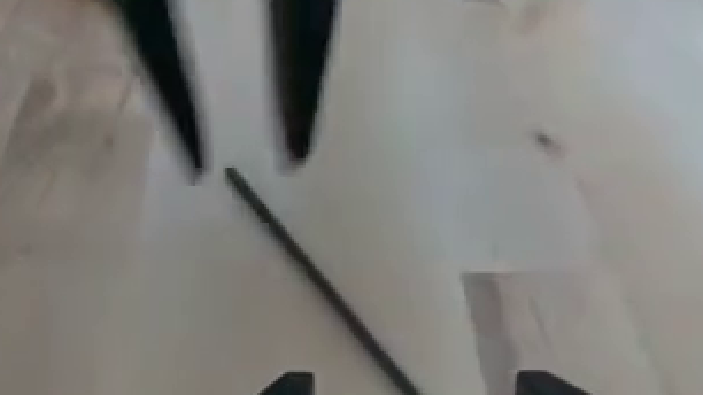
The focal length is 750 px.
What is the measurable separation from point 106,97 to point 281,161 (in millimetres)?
66

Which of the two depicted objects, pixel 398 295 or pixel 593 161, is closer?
pixel 398 295

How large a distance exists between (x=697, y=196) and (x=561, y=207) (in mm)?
46

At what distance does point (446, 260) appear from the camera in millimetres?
206

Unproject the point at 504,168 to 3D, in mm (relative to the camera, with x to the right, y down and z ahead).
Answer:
(48, -9, 238)

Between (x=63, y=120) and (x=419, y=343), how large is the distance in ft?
0.452

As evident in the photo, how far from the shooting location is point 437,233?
0.703 ft

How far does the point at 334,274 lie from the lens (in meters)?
0.200

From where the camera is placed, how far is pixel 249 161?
0.232m

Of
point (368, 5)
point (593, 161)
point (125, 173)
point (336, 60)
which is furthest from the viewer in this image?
point (368, 5)

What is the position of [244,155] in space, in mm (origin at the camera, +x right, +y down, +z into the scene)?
(-33, -13, 234)

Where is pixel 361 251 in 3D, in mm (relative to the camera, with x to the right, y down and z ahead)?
(3, 15, 207)

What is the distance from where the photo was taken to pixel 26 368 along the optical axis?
0.170m

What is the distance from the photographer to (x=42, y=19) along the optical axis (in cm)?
28.3

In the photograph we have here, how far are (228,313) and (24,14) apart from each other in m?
0.166

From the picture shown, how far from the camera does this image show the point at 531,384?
0.100m

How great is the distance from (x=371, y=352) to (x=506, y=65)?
0.145 meters

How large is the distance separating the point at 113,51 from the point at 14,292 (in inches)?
4.48

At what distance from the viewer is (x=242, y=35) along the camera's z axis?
285 mm

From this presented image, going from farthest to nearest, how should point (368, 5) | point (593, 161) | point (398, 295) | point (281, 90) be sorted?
point (368, 5)
point (593, 161)
point (398, 295)
point (281, 90)

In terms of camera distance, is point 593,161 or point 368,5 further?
point 368,5

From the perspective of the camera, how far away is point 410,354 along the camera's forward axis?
182 mm

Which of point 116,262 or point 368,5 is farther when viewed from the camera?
point 368,5
